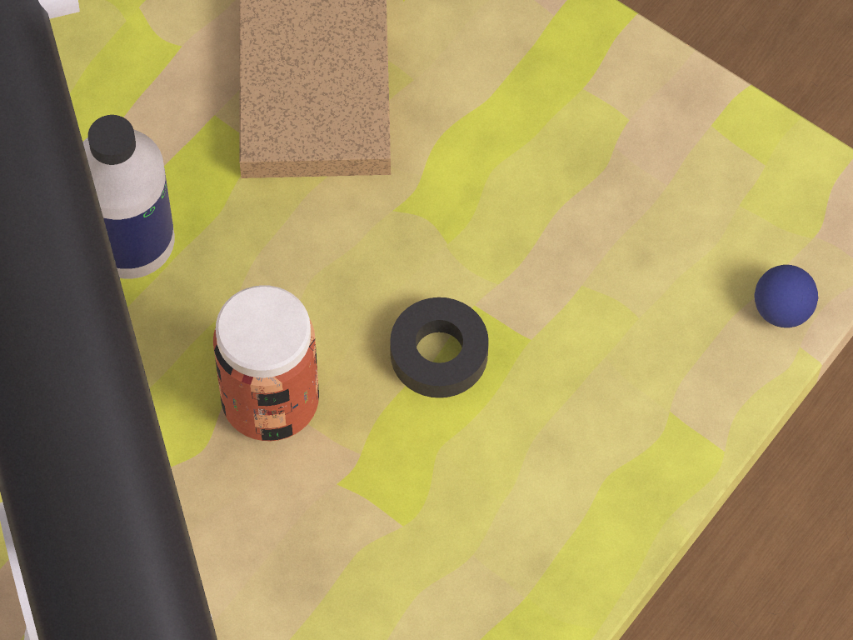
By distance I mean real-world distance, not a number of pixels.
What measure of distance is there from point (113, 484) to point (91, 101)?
3.090ft

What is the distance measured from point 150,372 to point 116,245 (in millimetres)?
89

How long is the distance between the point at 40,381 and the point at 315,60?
91.7cm

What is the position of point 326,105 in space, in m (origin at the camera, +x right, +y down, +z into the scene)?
(-0.070, -0.149, 2.131)

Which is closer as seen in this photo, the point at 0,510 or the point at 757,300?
the point at 0,510

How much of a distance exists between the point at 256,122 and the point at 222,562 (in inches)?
12.54

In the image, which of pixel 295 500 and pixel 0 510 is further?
pixel 295 500

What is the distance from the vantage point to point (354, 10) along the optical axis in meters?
2.165

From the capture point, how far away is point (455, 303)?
2070 mm

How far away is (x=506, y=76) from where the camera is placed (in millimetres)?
2170

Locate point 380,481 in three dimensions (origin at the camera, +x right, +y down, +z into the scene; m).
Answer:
(-0.031, 0.107, 2.033)

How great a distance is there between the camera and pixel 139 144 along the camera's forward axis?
2.004 m

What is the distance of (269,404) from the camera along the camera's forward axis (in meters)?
1.987

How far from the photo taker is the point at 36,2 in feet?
4.296

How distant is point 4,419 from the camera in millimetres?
1264

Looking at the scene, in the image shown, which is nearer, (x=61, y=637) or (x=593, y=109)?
(x=61, y=637)

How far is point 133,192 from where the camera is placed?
200.4 cm
